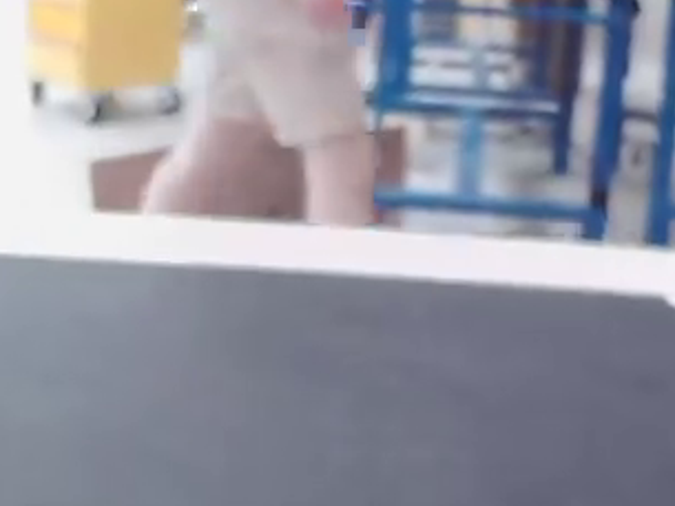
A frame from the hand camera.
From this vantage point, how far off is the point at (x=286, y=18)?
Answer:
2.29 metres.
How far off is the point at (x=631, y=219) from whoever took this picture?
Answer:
4.03 metres.
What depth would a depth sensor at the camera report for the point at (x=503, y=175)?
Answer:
4.54 metres.
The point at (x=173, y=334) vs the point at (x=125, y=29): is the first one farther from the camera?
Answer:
No.
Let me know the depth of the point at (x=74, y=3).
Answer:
5.04 metres.
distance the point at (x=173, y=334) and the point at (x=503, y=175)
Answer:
3.79 metres.
